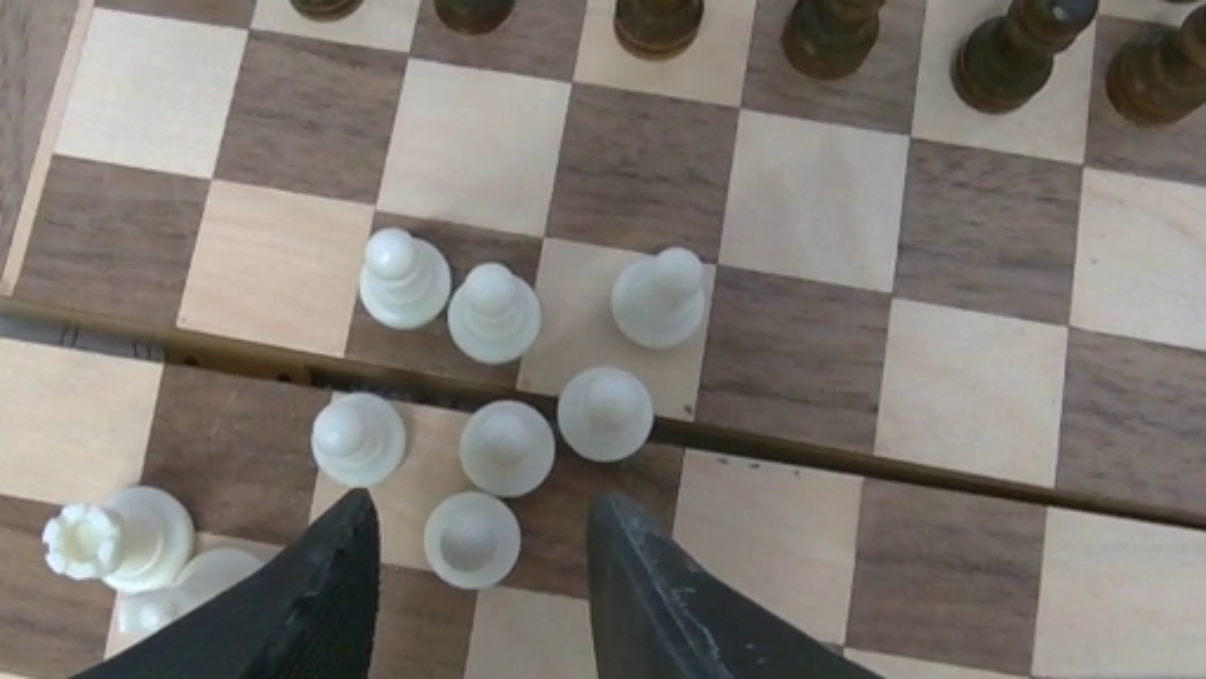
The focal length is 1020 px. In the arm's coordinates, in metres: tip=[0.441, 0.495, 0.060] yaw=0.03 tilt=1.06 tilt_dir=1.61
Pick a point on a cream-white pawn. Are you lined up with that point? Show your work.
Cream-white pawn: pixel (408, 277)
Where the gripper would land if it went straight down: (490, 521)
Offset right in the picture ≈ -0.012 m
Offset up in the picture ≈ 0.037 m
Picture right, in the arm's axes = (cos(yaw), sin(yaw)) = (cos(0.03), sin(0.03)) = (1.000, 0.030)
Picture up, in the arm's axes = (-sin(yaw), cos(yaw)) = (-0.030, 1.000)
Move = offset right · picture right + offset up · picture up = -0.012 · (1.000, 0.030) + 0.037 · (-0.030, 1.000) = (-0.013, 0.037) m
Goal = tip + move = (0.441, 0.495) + (-0.013, 0.037) = (0.428, 0.532) m
Distance to move = √((-0.013)² + 0.037²) = 0.039 m
Lined up (within 0.02 m)? 0.039 ≥ 0.02, so no
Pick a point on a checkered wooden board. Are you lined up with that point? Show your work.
Checkered wooden board: pixel (1065, 300)
Where the gripper would land if it went straight down: (490, 521)
Offset right in the picture ≈ 0.100 m
Offset up in the picture ≈ 0.036 m
Picture right, in the arm's axes = (cos(yaw), sin(yaw)) = (cos(0.03), sin(0.03)) = (1.000, 0.030)
Picture up, in the arm's axes = (-sin(yaw), cos(yaw)) = (-0.030, 1.000)
Move = offset right · picture right + offset up · picture up = 0.100 · (1.000, 0.030) + 0.036 · (-0.030, 1.000) = (0.099, 0.039) m
Goal = tip + move = (0.441, 0.495) + (0.099, 0.039) = (0.540, 0.534) m
Distance to move = √(0.099² + 0.039²) = 0.106 m
Lined up (within 0.02 m)? 0.106 ≥ 0.02, so no
